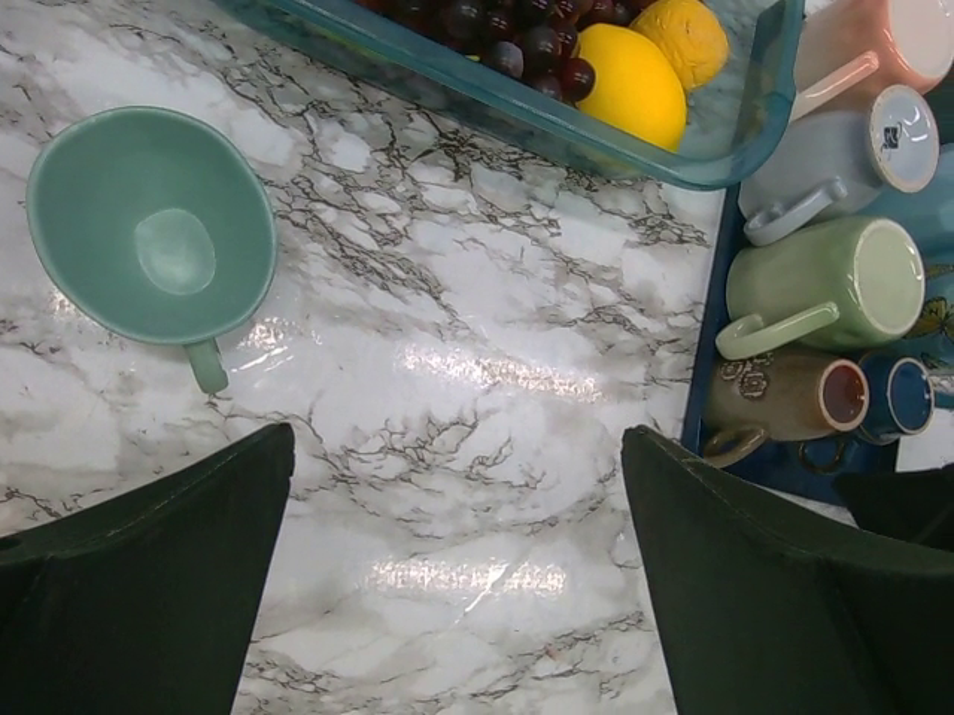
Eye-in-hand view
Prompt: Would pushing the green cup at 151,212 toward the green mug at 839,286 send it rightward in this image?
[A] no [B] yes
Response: B

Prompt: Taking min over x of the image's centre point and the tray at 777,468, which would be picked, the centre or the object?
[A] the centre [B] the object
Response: A

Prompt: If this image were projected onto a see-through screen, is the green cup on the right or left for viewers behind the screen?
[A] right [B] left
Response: A

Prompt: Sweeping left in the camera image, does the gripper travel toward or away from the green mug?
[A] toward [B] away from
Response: B

